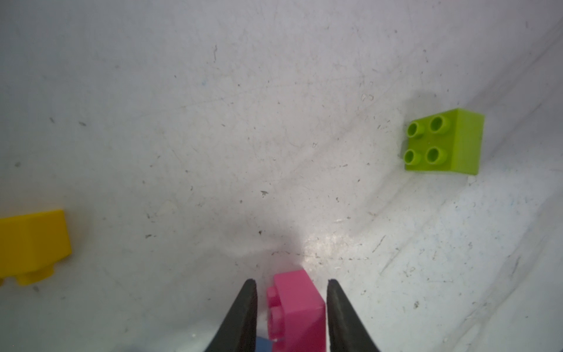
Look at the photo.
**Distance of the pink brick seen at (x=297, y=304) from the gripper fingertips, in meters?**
The pink brick seen at (x=297, y=304) is 0.007 meters away.

